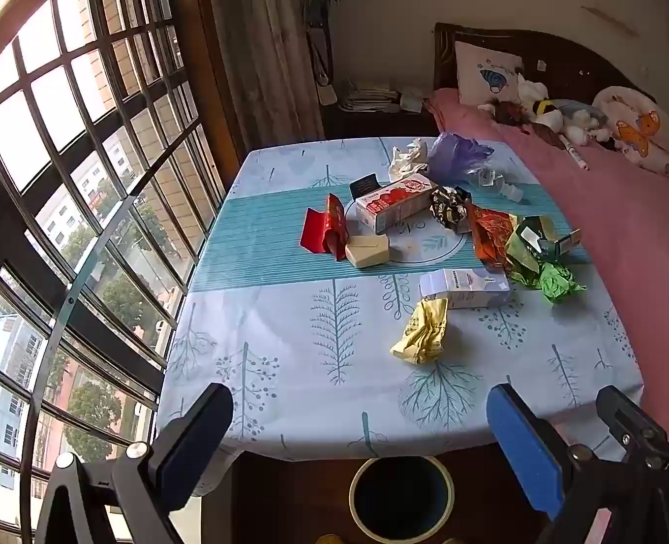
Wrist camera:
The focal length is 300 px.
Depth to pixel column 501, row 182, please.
The range from the camera to pixel column 501, row 182 is 47.6 cm.

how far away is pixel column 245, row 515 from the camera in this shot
Measured from the camera, pixel column 245, row 515 is 69.3 cm away.

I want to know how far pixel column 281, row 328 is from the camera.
The picture puts pixel column 281, row 328 at a depth of 36.8 cm.

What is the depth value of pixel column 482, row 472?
From the lens, pixel column 482, row 472 is about 69.2 cm away.

